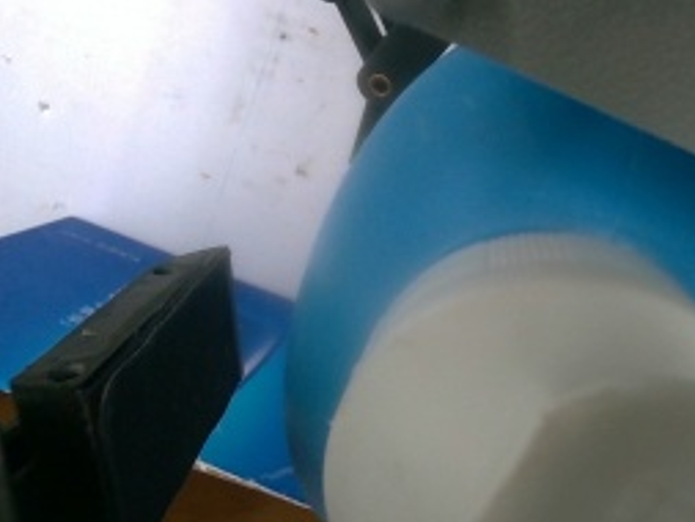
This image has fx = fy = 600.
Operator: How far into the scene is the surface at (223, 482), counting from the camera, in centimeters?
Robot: 35.8
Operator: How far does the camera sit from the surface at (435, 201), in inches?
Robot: 3.4
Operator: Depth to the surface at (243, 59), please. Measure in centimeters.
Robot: 34.5
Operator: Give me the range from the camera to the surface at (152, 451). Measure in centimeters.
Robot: 9.6
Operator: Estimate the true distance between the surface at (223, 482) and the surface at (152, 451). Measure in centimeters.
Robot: 28.2
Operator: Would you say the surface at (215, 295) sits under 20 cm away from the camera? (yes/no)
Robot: Yes.
